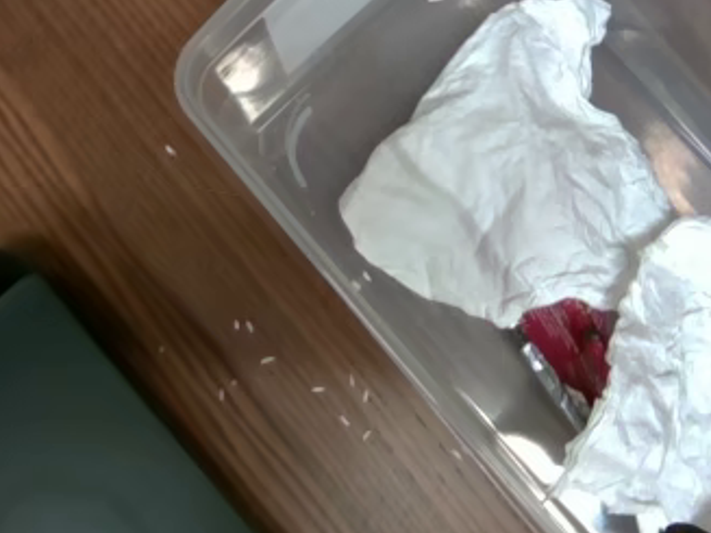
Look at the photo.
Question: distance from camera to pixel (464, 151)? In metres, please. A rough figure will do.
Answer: 0.31 m.

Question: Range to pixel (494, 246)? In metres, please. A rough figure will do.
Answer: 0.31 m.

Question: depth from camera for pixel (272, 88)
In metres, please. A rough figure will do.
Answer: 0.33 m.

